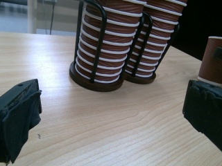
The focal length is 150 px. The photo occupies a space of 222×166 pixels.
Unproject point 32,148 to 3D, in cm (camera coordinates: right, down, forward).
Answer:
(-7.9, 6.6, 14.4)

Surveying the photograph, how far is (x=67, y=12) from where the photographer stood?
1.488 meters

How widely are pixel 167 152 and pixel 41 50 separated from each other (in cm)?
31.2

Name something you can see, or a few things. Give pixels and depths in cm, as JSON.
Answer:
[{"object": "cup", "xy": [215, 70], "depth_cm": 39.5}]

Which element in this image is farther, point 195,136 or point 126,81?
point 126,81

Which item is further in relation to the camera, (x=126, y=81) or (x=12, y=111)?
(x=126, y=81)

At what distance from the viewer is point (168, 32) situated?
0.280 m

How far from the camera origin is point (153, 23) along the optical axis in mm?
268

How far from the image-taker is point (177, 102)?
0.301m

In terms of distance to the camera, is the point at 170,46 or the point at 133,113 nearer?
the point at 133,113

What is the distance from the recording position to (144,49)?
0.290 meters

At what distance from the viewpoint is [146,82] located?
32.4cm

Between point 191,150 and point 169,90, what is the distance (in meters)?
0.151

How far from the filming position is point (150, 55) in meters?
0.299

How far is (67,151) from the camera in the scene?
0.152 metres

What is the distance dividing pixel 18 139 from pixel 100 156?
111 millimetres

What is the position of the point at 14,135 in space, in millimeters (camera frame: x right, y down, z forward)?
(-43, 24, 63)

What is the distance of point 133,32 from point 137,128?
141mm
